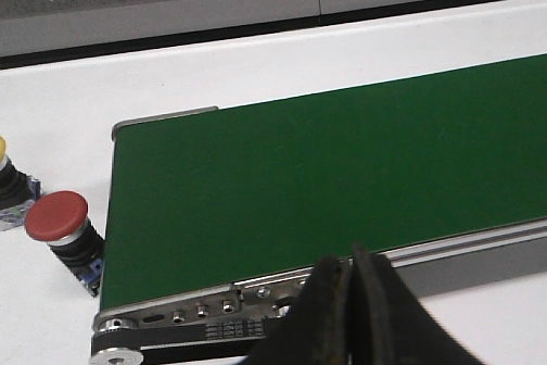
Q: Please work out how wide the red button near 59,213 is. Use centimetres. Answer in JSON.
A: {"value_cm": 3.8}
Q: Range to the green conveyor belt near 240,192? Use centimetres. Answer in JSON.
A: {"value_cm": 35.4}
